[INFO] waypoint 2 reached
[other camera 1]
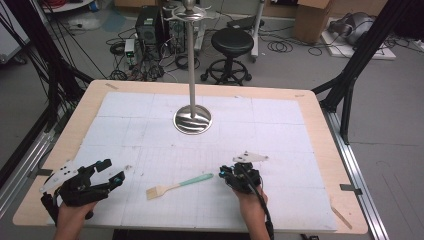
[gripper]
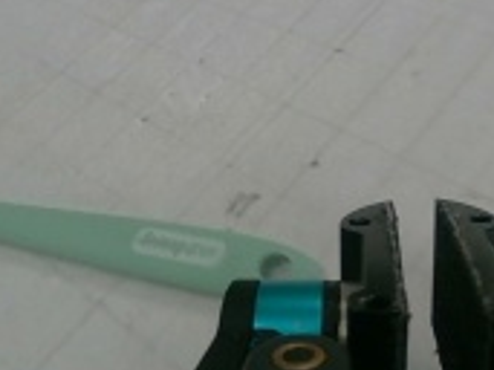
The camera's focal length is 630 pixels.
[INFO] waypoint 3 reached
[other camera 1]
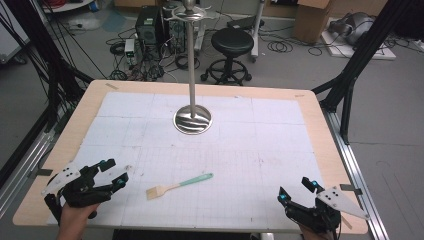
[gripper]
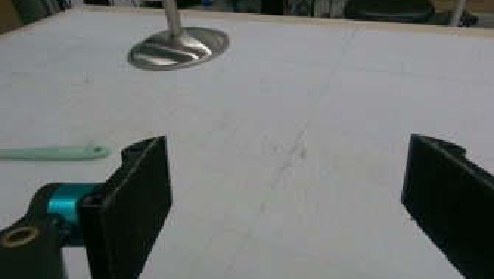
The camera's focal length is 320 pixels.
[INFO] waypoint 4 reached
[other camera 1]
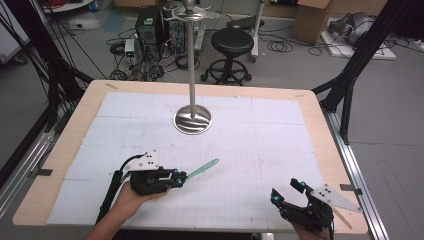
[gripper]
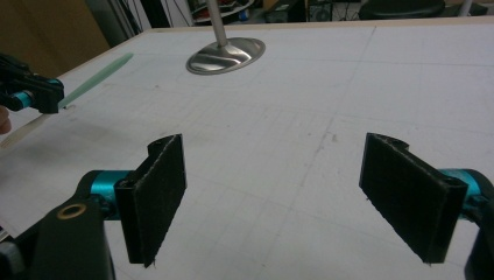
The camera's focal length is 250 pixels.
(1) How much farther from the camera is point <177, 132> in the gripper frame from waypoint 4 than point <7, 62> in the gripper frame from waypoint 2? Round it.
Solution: 3 in.
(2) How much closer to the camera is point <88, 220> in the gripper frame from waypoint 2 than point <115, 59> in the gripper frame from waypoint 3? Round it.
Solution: 12 in.
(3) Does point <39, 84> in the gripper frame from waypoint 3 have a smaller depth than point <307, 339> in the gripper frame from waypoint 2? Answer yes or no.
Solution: No.
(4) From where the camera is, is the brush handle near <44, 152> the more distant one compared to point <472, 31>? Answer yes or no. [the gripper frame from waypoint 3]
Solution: No.
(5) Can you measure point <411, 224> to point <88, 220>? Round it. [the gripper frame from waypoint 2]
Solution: 3 in.
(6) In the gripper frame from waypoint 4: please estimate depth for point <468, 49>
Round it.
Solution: 12 in.
